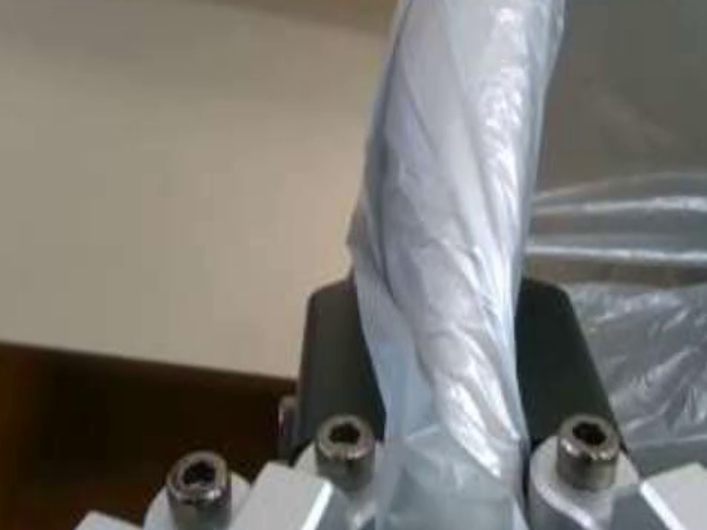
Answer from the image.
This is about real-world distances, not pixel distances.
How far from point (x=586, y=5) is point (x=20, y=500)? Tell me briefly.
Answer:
Looks like 0.533 m.
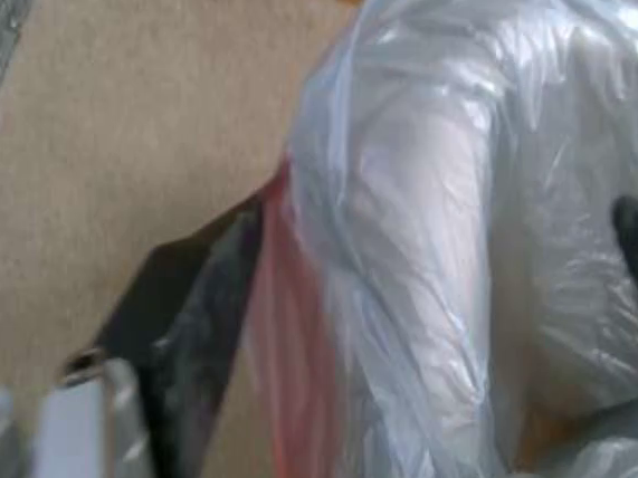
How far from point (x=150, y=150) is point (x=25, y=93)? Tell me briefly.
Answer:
Looks like 0.084 m.
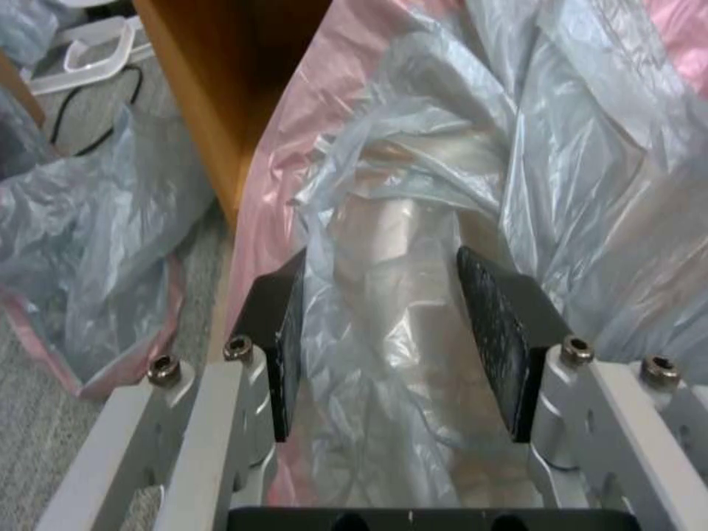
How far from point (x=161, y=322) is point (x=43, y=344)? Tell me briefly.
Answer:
Looks like 0.121 m.
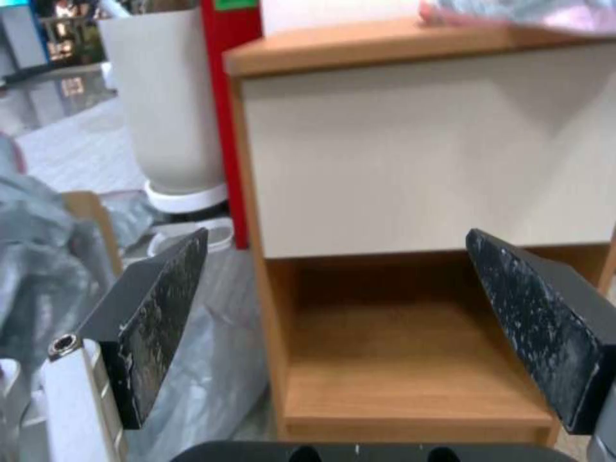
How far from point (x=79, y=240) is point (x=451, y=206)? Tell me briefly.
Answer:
Looks like 0.693 m.
